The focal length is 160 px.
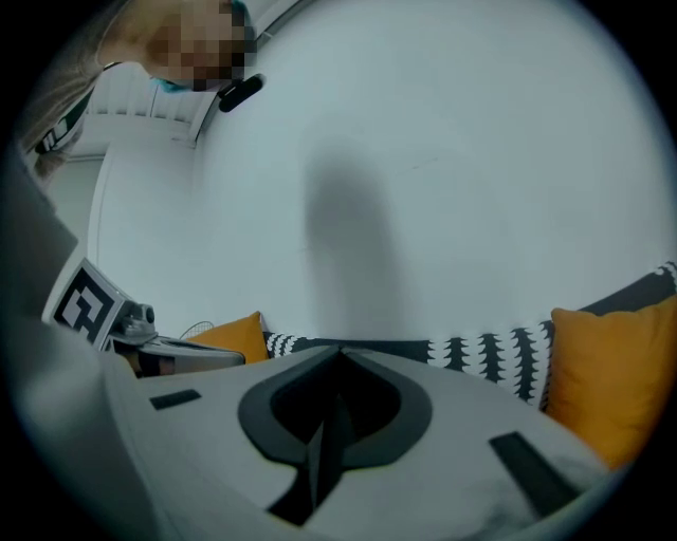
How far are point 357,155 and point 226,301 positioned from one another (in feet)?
3.334

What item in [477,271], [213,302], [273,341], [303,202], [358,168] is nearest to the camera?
[477,271]

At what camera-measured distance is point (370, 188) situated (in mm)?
344

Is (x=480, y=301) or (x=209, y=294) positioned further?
(x=209, y=294)

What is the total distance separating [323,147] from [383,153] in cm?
19.4

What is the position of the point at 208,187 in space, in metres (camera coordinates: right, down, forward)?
(-1.010, -0.635, 0.942)

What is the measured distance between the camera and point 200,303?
1066 millimetres

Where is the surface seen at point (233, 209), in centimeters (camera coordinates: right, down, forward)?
(-57.0, -32.1, 72.9)

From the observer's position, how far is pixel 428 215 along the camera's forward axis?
0.936 ft

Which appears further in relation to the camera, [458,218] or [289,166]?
[289,166]

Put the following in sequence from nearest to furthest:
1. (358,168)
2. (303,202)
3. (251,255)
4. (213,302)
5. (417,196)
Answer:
1. (417,196)
2. (358,168)
3. (303,202)
4. (251,255)
5. (213,302)

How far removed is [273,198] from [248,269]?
0.364 m

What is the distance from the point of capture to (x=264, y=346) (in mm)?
587

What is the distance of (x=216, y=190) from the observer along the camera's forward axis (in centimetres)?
85.9

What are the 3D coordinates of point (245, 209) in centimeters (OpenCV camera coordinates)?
(-44.2, -28.3, 66.0)

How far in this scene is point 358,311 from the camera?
409mm

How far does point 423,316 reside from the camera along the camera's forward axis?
0.318m

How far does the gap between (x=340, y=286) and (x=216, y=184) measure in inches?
45.32

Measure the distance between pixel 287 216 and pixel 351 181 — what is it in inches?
10.07

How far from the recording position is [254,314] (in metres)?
0.676

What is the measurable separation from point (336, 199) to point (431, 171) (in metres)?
0.232

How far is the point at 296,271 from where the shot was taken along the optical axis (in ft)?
1.702

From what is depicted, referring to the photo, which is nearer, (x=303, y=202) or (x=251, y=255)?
(x=303, y=202)
